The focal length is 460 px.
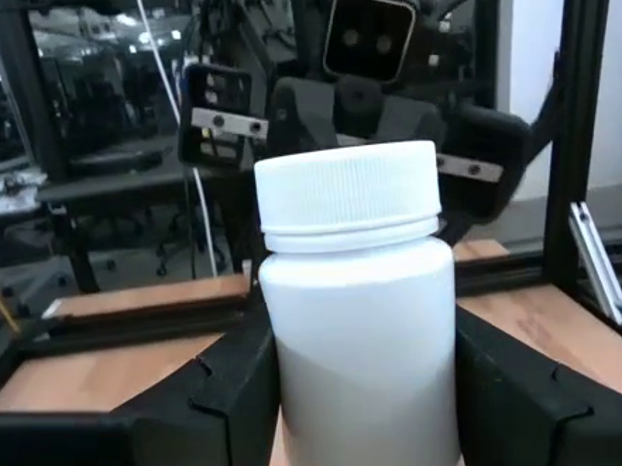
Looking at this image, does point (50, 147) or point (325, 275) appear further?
point (50, 147)

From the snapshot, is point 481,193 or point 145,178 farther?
point 145,178

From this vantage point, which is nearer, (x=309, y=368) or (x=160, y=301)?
(x=309, y=368)

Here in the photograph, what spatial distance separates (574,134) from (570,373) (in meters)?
0.567

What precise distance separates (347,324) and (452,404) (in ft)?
0.093

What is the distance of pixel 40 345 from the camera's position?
1.934ft

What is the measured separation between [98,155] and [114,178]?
0.115m

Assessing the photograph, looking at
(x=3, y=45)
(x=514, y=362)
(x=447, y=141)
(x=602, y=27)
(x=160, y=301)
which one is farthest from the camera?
(x=3, y=45)

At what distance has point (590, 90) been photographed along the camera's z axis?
52.8cm

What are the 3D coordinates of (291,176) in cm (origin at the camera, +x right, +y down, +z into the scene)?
(-0.4, -1.0, 8.0)

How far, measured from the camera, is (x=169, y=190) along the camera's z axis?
2.981 ft

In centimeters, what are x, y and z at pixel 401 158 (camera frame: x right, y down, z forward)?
(1.6, -1.3, 8.1)

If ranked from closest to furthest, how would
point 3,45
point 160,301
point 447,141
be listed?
point 447,141 → point 160,301 → point 3,45

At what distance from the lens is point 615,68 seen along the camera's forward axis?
294.7 cm

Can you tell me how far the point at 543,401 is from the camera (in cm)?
6.1

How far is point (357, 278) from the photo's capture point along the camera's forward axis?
0.256 ft

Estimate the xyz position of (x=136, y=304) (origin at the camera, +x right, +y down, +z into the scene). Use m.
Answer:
(-0.264, 0.109, 0.679)

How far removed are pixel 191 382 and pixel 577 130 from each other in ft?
1.961

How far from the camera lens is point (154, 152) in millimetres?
1014

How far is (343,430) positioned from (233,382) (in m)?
0.027

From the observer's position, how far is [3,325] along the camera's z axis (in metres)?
2.479

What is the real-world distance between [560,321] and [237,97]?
0.481 metres

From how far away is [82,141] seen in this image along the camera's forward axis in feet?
3.247
